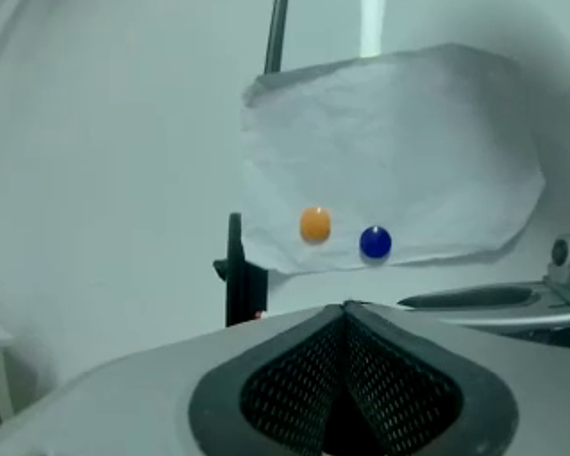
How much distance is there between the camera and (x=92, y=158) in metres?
0.701

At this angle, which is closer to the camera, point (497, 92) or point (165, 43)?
point (497, 92)

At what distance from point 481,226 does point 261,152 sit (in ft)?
0.732

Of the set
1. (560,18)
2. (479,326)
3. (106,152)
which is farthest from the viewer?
(106,152)

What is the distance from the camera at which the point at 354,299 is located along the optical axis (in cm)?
24.0

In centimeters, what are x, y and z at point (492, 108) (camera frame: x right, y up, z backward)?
(19.7, 10.8, -19.3)

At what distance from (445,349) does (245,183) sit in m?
0.231

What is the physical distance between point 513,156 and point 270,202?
24.0 cm

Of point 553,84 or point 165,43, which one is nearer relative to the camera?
point 553,84

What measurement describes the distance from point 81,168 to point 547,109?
101.9 centimetres

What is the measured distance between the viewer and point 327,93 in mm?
240

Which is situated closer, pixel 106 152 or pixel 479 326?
pixel 479 326

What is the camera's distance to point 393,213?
0.231 metres

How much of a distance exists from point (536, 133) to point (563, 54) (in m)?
0.139

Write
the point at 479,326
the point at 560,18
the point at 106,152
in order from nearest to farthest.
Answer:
the point at 479,326, the point at 560,18, the point at 106,152

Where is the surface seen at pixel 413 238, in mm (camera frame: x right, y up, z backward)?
(114, -13, -226)

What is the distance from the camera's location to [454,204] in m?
0.213

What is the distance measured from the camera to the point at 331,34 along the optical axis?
0.258 m

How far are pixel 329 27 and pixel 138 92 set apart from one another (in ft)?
2.263

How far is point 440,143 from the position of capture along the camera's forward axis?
0.213m

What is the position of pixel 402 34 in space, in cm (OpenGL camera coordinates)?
(13.0, 21.7, -23.6)

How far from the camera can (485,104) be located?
19.5 centimetres

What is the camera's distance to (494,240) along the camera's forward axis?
20.3 centimetres
